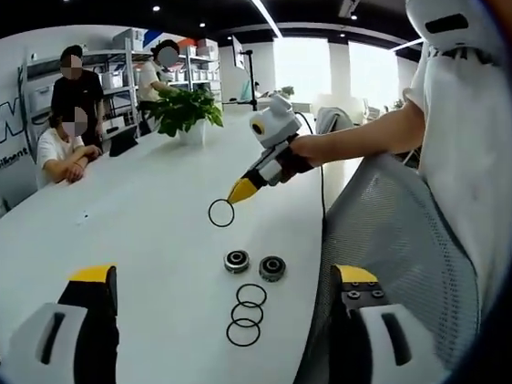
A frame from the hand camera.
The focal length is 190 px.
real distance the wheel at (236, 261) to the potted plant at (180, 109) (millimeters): 756
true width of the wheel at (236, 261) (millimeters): 39
